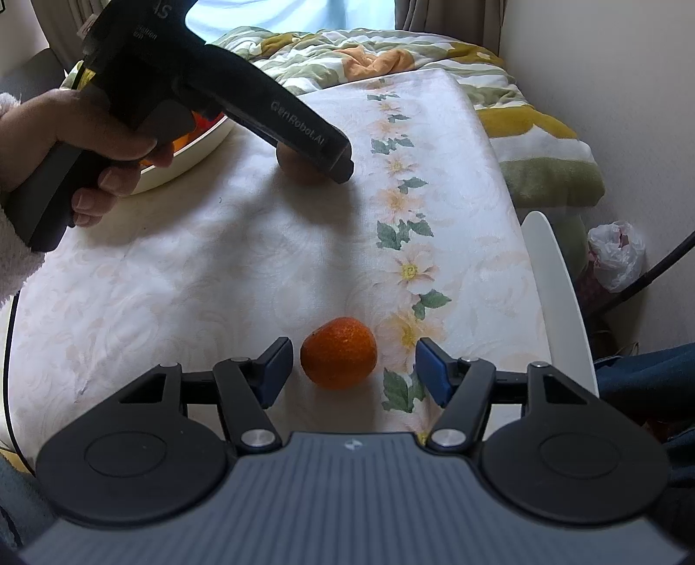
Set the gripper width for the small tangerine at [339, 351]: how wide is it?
~3.2 cm.
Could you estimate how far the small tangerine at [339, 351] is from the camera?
~12.2 cm.
